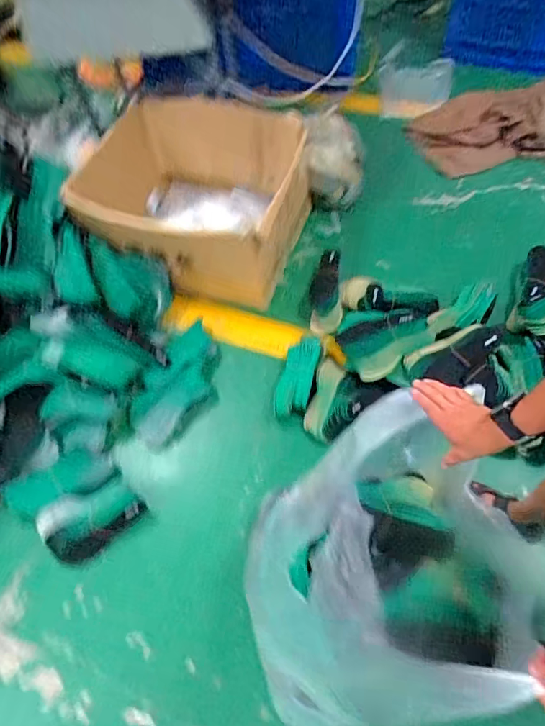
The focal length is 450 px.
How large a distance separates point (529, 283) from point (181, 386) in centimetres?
118.2

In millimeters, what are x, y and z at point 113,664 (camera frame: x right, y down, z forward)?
(-409, 782, 1089)

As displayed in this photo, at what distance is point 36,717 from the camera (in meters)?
1.062

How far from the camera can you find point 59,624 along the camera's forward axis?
1158 mm

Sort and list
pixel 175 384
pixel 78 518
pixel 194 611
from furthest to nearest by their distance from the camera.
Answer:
pixel 175 384
pixel 78 518
pixel 194 611

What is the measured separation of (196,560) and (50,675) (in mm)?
450

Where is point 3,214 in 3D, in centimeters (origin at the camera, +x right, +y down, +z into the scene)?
(-88.2, -47.4, 161.5)

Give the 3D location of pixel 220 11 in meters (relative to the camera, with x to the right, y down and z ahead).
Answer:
(-0.234, -1.652, 2.400)

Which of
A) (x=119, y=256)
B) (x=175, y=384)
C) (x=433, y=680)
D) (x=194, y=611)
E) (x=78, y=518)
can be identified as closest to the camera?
(x=433, y=680)

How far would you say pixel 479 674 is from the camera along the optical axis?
49.8 centimetres

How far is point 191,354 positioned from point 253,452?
394mm

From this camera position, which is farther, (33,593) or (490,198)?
(490,198)

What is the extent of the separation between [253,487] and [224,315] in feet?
2.255

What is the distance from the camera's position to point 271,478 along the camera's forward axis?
133.7 centimetres

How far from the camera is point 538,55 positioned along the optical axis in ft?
6.300

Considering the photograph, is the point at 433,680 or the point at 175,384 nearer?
the point at 433,680

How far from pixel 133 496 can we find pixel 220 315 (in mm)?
722

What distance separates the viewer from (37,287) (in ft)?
5.272

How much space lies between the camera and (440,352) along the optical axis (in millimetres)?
1321

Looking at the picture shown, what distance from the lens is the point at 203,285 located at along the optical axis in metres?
1.731

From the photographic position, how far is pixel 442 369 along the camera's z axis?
51.19 inches

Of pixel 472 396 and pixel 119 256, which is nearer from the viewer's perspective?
pixel 472 396

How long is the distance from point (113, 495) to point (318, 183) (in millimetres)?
1375
